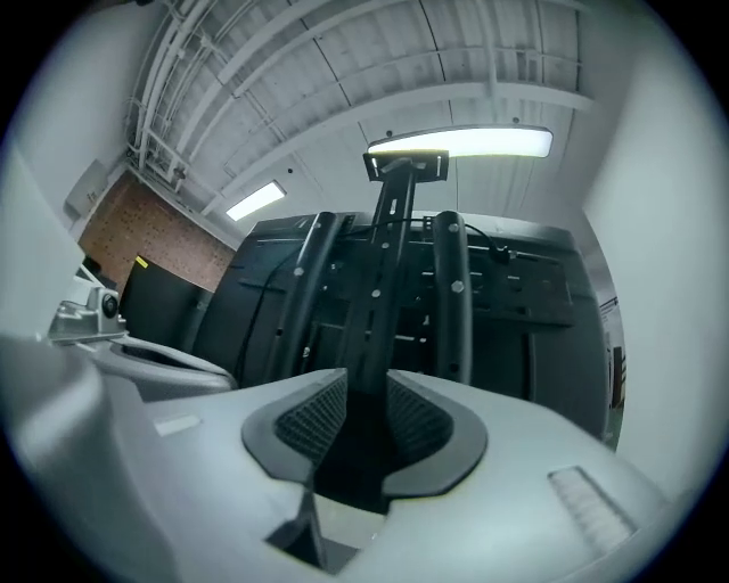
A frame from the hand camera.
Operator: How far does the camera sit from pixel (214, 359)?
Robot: About 35.8 cm
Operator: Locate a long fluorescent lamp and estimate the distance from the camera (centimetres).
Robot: (460, 142), 76.4 cm
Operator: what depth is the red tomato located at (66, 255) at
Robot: Not found
